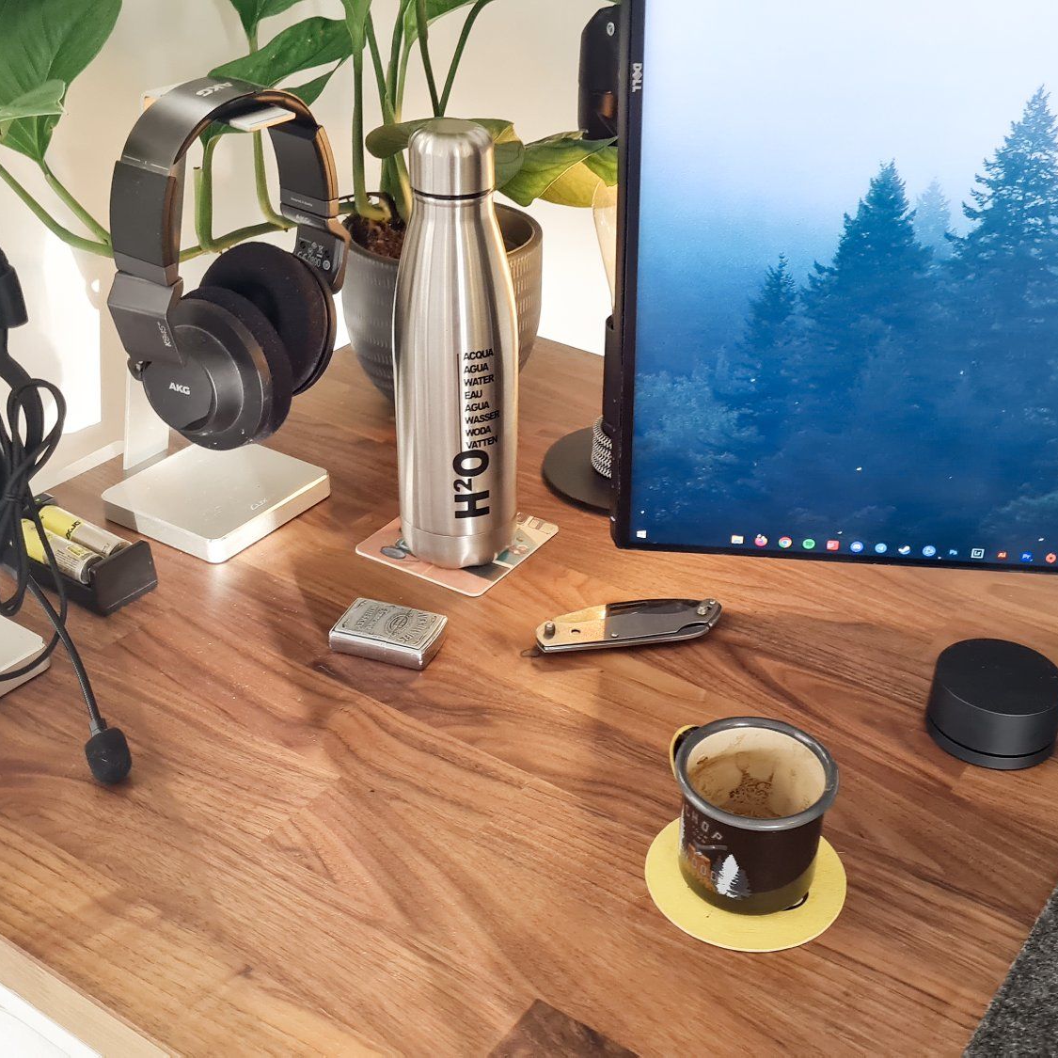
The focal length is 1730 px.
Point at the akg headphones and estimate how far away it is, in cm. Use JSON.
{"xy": [243, 292], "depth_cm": 92.1}
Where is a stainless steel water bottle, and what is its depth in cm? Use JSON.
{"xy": [453, 356], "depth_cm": 87.6}
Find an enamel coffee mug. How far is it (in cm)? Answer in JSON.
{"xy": [750, 812], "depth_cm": 75.3}
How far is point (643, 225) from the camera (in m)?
0.767
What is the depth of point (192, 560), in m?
0.944
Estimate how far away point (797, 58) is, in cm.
73.6
